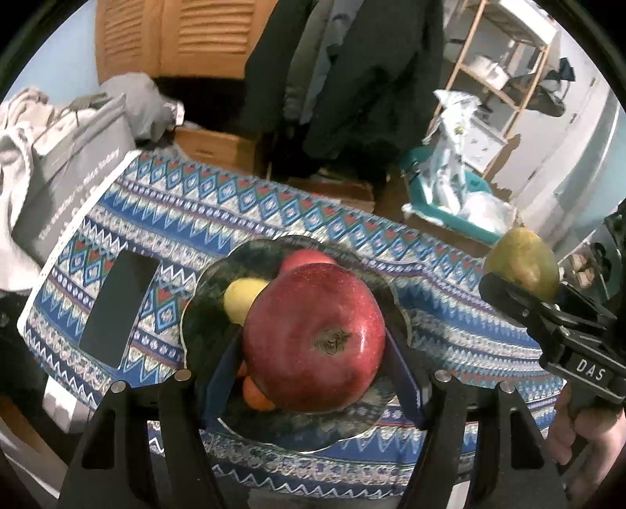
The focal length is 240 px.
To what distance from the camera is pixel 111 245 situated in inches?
10.37

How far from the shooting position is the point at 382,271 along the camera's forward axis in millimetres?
346

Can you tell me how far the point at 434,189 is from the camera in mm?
569

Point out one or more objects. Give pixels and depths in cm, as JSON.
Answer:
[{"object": "dark plate", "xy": [204, 313], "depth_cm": 23.5}, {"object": "red apple", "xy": [313, 337], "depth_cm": 8.3}]

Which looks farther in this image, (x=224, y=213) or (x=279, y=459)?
(x=224, y=213)

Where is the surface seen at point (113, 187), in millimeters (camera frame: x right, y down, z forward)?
(-345, -133, 297)

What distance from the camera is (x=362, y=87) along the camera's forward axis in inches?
15.38

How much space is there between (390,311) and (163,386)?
25.7 centimetres

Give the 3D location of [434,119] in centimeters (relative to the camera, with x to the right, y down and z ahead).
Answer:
(30.7, -36.0, 46.0)

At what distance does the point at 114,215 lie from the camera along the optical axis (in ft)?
0.926

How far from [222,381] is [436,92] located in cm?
59.5

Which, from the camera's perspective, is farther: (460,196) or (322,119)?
(460,196)

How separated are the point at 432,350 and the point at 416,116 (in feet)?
1.728

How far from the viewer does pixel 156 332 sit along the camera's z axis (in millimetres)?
237

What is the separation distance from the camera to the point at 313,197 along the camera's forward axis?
37.3 cm

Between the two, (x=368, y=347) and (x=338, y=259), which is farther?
(x=338, y=259)

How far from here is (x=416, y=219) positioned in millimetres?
543

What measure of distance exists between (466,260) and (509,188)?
1.777 metres
